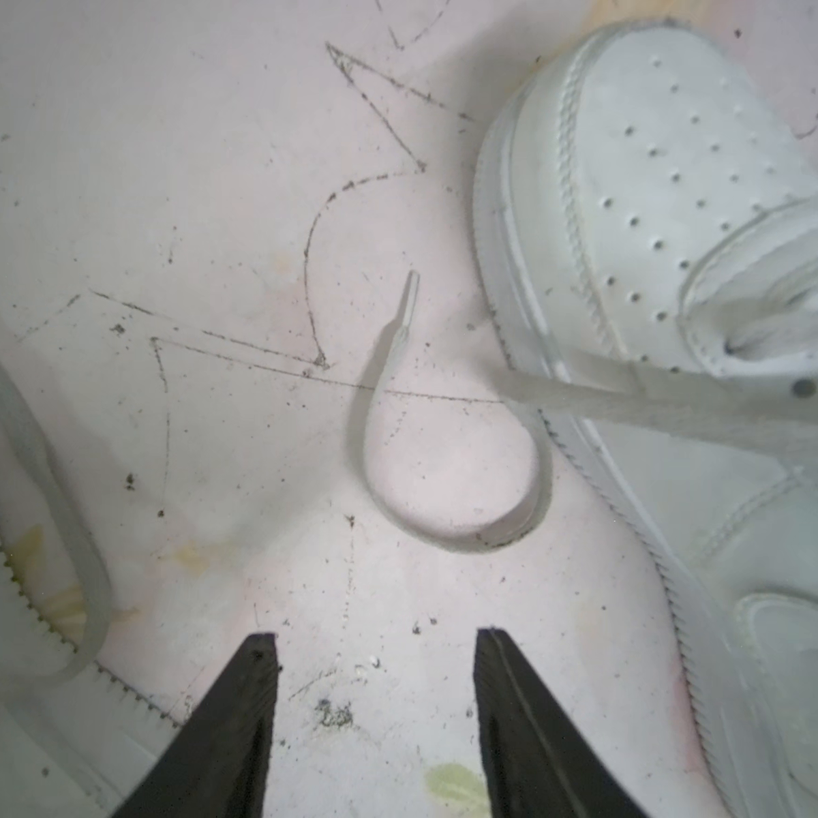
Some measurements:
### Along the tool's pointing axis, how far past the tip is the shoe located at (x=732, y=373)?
roughly 0.028m

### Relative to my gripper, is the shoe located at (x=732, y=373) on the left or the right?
right

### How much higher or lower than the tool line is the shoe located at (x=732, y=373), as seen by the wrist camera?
0.048m up

